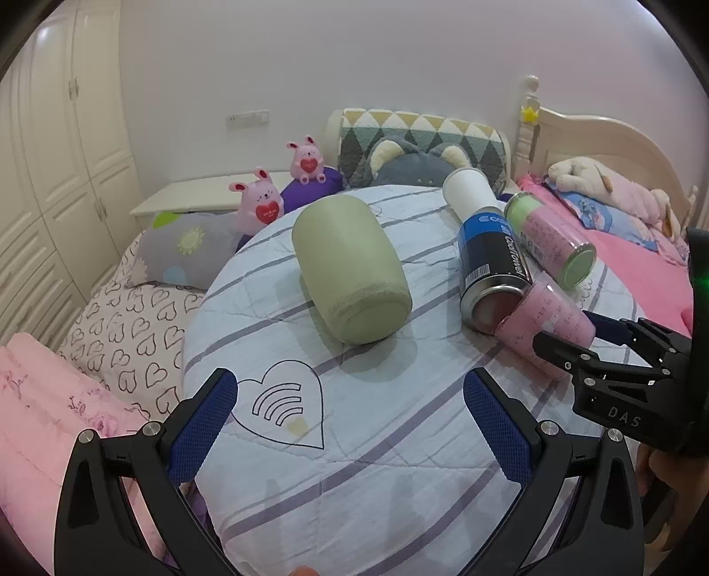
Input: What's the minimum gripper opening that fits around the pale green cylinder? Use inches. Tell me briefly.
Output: Roughly 2.8 inches.
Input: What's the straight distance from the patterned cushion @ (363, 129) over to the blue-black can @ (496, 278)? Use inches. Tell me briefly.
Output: About 37.2 inches apart.
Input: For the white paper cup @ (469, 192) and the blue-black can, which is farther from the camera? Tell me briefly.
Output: The white paper cup lies farther out.
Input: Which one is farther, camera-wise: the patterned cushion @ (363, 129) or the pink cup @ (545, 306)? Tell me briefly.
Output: The patterned cushion, it's more distant.
